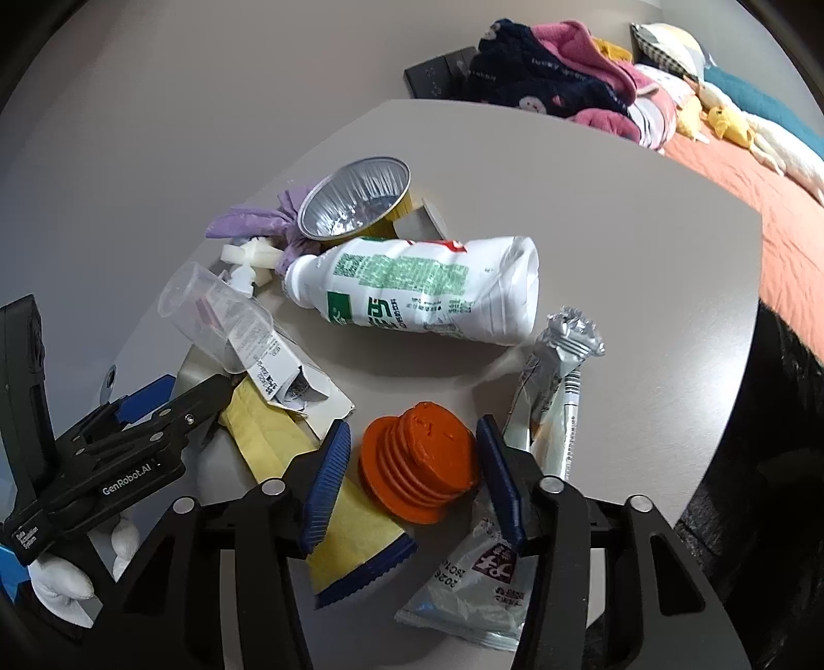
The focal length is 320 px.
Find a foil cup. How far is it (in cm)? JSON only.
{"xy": [359, 201], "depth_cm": 21.5}
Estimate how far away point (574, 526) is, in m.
0.06
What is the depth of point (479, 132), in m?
0.25
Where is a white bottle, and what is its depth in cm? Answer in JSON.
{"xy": [476, 289], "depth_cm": 11.7}
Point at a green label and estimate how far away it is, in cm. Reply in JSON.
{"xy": [339, 303], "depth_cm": 14.1}
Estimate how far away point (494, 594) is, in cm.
8.8
